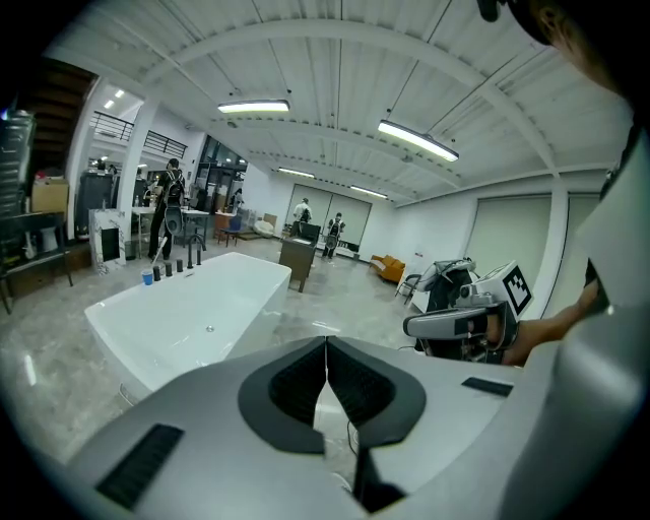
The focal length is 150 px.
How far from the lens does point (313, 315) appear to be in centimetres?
182.2

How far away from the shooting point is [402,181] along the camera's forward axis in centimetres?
353.4

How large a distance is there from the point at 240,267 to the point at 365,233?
4.174 meters

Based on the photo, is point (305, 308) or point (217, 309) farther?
point (305, 308)

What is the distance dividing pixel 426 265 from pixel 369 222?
219.3cm

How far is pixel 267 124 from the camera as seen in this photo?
2.172 meters

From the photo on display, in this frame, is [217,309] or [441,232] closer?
[217,309]

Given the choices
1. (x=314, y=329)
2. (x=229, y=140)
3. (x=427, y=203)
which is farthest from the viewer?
(x=427, y=203)

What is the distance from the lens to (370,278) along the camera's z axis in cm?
409.4

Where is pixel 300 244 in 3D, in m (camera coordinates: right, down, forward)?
(-0.327, -0.270, 2.139)

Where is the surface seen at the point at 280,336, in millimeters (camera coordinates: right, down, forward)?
(-397, 688, 1331)

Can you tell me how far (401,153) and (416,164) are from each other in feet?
1.069

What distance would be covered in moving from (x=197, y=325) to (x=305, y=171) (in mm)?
4871

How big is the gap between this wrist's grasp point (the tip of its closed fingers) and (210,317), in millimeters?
761

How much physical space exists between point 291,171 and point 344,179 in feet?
5.400

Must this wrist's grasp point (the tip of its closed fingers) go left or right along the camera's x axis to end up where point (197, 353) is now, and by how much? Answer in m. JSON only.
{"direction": "left", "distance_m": 0.457}

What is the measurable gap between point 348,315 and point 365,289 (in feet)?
4.065

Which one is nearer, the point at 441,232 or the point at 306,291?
the point at 306,291

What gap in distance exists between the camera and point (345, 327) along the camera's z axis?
1743mm

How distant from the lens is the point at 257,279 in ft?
3.712

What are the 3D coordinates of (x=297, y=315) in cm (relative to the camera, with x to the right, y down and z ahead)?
(-30.7, 61.2, 173.7)

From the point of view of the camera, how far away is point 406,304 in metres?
2.961

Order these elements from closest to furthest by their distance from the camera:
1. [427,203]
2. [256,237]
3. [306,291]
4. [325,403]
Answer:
1. [325,403]
2. [306,291]
3. [427,203]
4. [256,237]

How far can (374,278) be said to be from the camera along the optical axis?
4214 mm

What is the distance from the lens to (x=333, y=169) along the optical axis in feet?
13.151

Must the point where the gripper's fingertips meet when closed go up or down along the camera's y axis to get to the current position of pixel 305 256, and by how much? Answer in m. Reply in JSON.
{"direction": "up", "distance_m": 0.152}

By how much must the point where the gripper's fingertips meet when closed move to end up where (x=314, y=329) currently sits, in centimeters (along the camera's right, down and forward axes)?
(-10.4, 65.8, 145.9)
